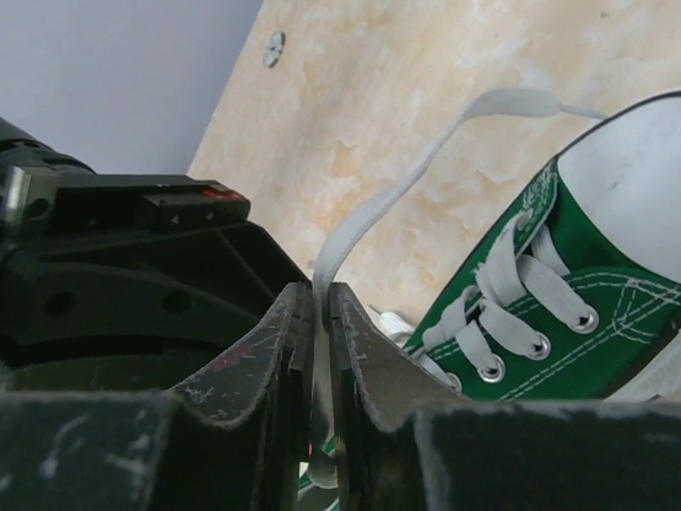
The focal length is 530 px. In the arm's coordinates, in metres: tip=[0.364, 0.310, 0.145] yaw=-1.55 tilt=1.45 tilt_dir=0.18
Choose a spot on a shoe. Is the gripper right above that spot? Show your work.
Shoe: at (623, 276)
Spot straight below the gripper: (478, 334)
Offset right in the picture ~ 0.048 m
Offset up in the picture ~ 0.008 m
Picture right, in the arm's axes = (cos(yaw), sin(yaw)) = (cos(-1.55), sin(-1.55)) = (0.021, -1.000)
Picture up, in the arm's axes = (-sin(yaw), cos(yaw)) = (1.000, 0.021)
Move = offset right * picture right + offset up * picture up = 0.048 * (0.021, -1.000) + 0.008 * (1.000, 0.021) = (0.009, -0.048) m
New position = tip + move = (0.364, 0.310) + (0.009, -0.048) = (0.373, 0.262) m
Distance to move = sqrt(0.009**2 + (-0.048)**2) = 0.049 m
Lined up (within 0.02 m)? 0.049 >= 0.02, so no
